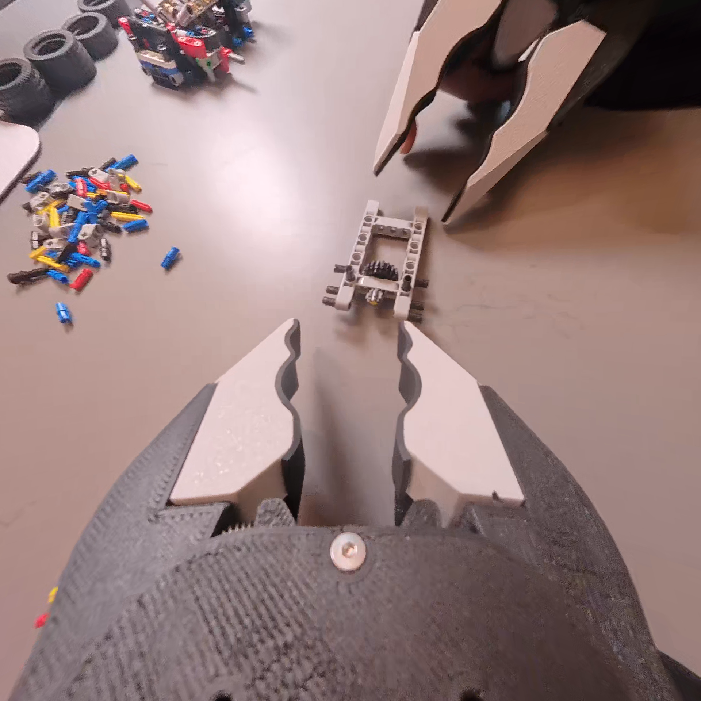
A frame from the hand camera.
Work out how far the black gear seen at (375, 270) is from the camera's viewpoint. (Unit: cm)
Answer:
roughly 16.8 cm
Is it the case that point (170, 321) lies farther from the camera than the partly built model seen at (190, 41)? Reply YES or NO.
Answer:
NO
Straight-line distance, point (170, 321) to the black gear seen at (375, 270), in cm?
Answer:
roughly 13.1 cm
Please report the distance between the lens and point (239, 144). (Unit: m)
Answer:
roughly 0.229 m
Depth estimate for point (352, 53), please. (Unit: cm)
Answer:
roughly 25.6 cm
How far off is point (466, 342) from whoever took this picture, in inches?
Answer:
roughly 6.7 in
